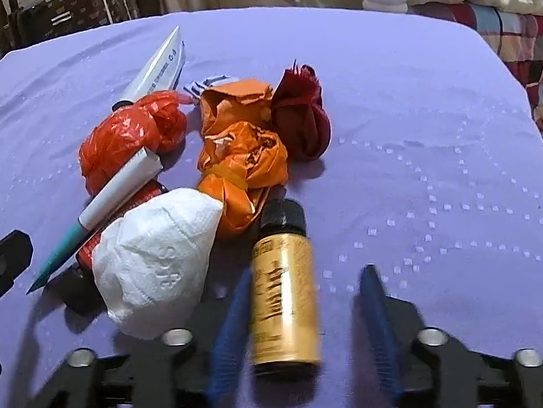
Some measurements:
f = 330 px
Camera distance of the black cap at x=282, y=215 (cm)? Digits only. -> 12.5
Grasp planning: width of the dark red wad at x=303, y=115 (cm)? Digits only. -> 2.7
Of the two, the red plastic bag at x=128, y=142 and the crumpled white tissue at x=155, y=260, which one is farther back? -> red plastic bag
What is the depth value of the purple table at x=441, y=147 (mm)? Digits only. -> 179
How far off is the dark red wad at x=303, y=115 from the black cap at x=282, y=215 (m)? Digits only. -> 0.059
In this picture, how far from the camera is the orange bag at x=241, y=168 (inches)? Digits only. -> 5.1
